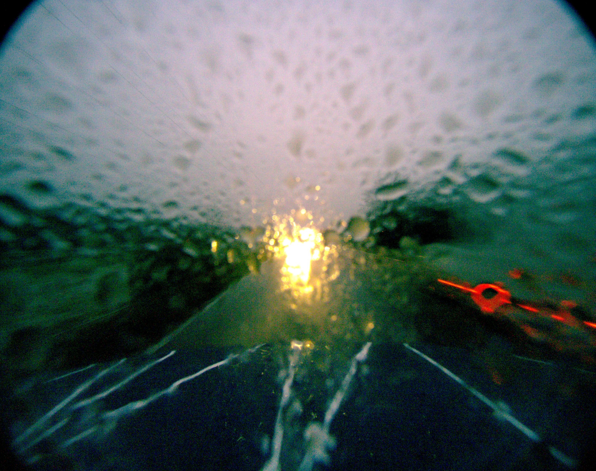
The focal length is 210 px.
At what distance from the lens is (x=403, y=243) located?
21.2m

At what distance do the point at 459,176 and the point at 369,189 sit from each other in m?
17.3

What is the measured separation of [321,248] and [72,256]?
6546 centimetres

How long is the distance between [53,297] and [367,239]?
39.3 m

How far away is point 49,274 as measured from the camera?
2869 cm

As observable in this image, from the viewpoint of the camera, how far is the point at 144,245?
360 inches

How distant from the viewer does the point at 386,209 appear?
30.2 m

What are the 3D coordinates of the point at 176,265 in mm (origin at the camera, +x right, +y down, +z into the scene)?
(-5685, 1291, 9716)

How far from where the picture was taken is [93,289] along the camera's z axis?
68.0ft

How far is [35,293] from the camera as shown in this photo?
64.1ft

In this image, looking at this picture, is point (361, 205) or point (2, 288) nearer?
point (2, 288)

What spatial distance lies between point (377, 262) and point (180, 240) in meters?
11.3

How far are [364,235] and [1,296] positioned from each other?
42.3 meters

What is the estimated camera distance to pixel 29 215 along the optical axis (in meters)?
76.6

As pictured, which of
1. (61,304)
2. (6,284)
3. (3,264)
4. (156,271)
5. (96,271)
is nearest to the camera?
(156,271)

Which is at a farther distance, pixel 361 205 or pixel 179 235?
pixel 361 205

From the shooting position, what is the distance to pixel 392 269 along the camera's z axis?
31.8 ft

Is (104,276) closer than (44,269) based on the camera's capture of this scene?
Yes

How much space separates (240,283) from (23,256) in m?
80.7

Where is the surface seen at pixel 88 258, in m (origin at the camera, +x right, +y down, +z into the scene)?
(-48.93, 4.73, 48.55)

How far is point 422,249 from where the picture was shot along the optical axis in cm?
1762

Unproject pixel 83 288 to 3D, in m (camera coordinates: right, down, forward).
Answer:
(-22.10, 5.16, 21.42)

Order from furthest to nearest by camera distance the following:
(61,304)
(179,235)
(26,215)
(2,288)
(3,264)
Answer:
(26,215)
(3,264)
(2,288)
(61,304)
(179,235)
